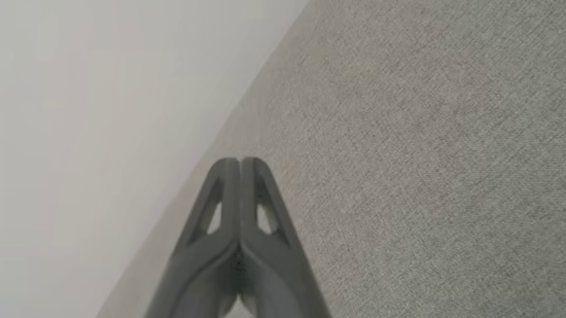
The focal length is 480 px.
<question>Along the camera's viewing axis, how much farther is the point at column 35, row 216 than the point at column 43, row 25? A rough figure will do.</question>
<answer>Looks like 20 cm.</answer>
<question>Along the camera's viewing axis, how much farther is the point at column 62, row 278 than the point at column 526, row 119? A rough figure will do.</question>
<answer>Looks like 68 cm.</answer>
<question>Along the camera's viewing axis, how much farther is the point at column 311, row 144 than the point at column 386, row 231? A rough figure will do.</question>
<answer>Looks like 7 cm.</answer>
<question>How far does the point at column 43, row 25 sit from the point at column 311, row 144? A rough figure will do.</question>
<answer>I get 41 cm.</answer>
<question>Estimate depth: the point at column 472, row 21. A rough figure will do.</question>
<answer>Estimated at 22 cm.</answer>
<question>distance between the point at column 62, row 278 and the point at column 35, row 216? A rough figure will do.</question>
<answer>My estimate is 18 cm.</answer>
